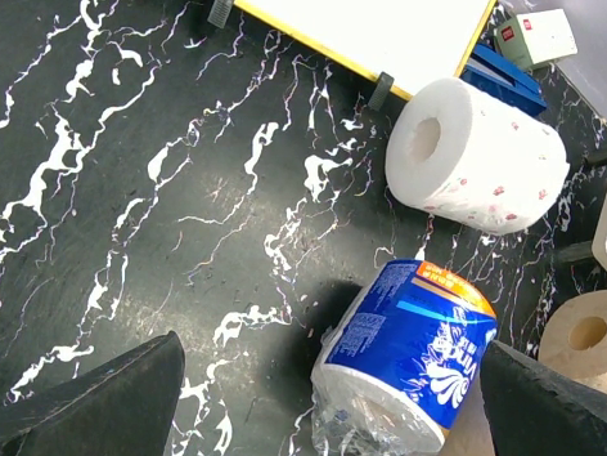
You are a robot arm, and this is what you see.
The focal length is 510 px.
Does the TCP fall short of the tan roll near (602, 342) after 40 cm along its heading?
[a] Yes [b] No
Answer: b
Work out how far the gripper fingertips are from the whiteboard near (408, 26).
[a] 37 cm [b] 5 cm [c] 9 cm [d] 18 cm
Answer: a
Fingertips to the white roll near (470, 161): how far?
[a] 28 cm [b] 17 cm
Answer: a
How much lateral travel brings the tool tip in line with the tan roll near (602, 342)?
[a] 26 cm to the right [b] 26 cm to the left
Answer: a
